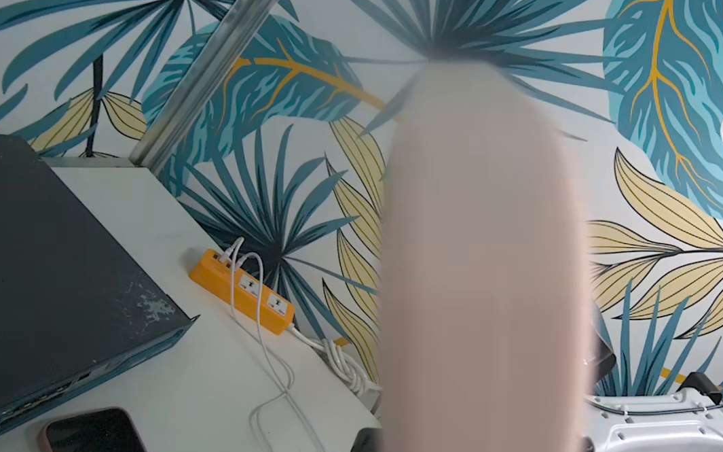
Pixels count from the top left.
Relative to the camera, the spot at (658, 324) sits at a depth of 64.9 centimeters.
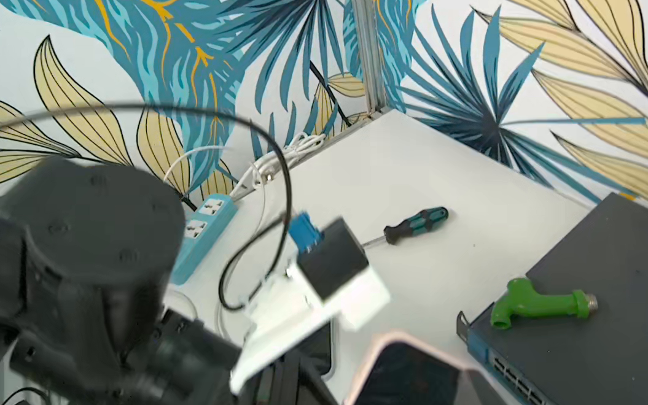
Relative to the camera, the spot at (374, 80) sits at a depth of 89.9 centimeters.
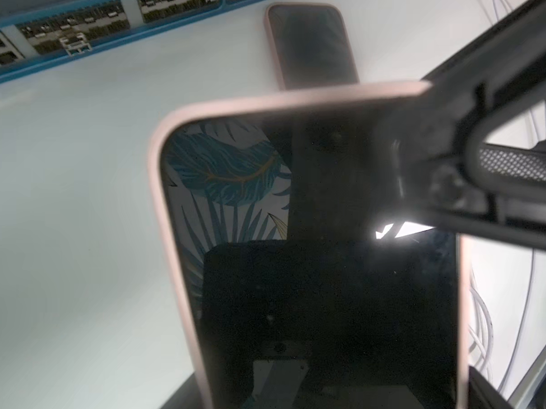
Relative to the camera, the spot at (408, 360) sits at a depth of 7.5 centimeters.
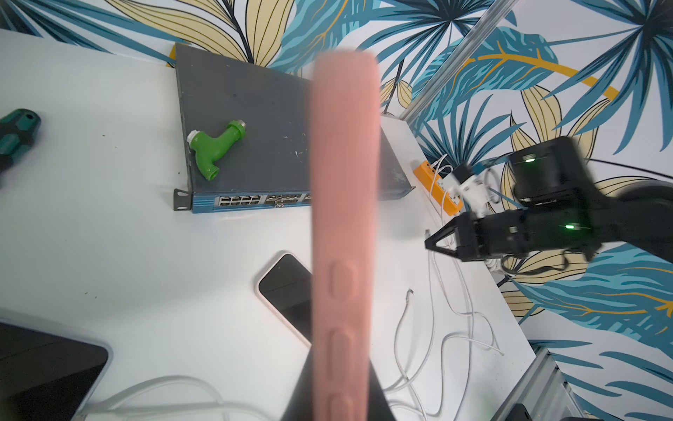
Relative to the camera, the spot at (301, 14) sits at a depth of 45.9 centimeters.
